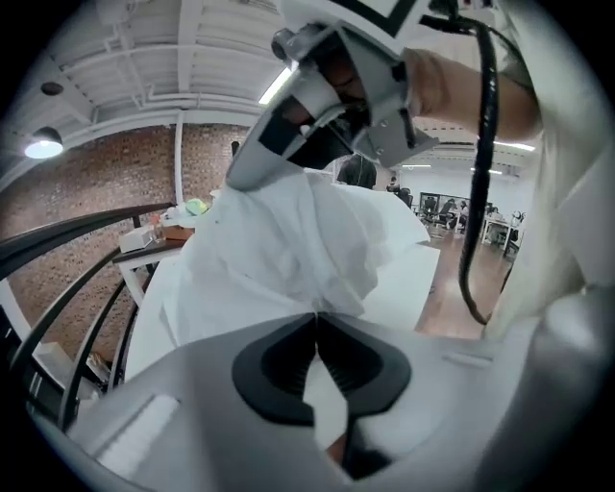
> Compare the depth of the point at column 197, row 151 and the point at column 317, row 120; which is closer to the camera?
point at column 317, row 120
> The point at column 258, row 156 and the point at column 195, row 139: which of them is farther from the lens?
point at column 195, row 139
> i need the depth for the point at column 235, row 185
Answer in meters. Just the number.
0.103
